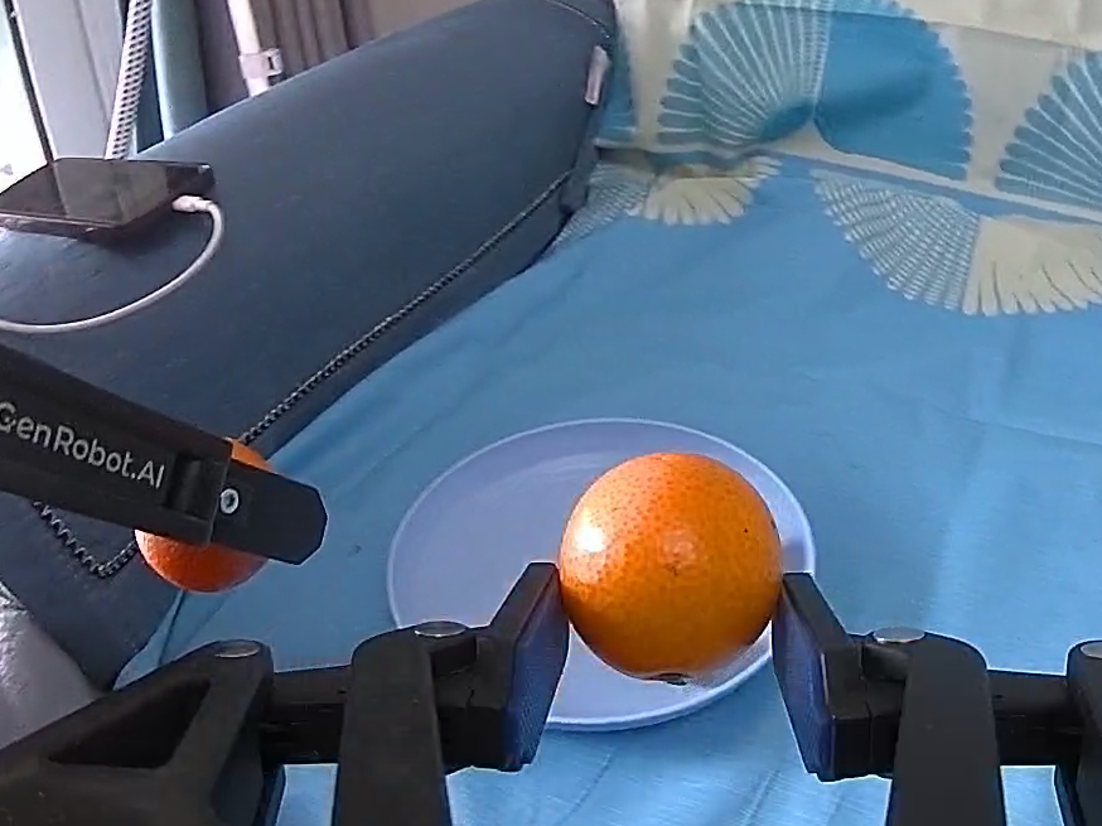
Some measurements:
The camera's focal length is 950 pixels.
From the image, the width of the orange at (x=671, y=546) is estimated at 31mm.
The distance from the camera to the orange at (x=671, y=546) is 127mm.
